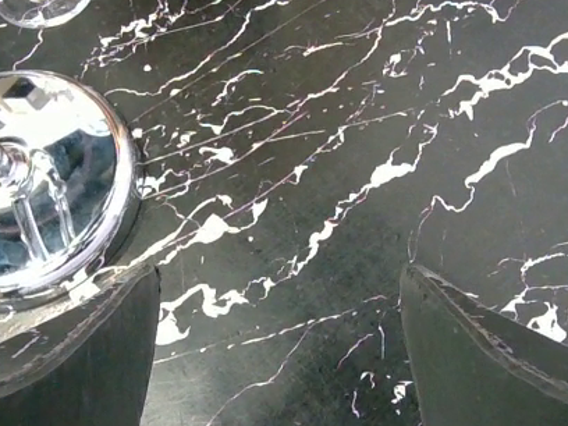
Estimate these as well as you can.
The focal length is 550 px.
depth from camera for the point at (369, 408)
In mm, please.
Approximately 276 millimeters.
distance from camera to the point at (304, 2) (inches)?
About 14.8 inches.
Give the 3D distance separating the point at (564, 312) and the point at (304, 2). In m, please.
Close to 0.258 meters.
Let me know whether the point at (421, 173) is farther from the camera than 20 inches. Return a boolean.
False
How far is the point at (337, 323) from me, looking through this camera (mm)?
Roughly 292 millimeters.
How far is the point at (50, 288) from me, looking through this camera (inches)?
11.4 inches from the camera.
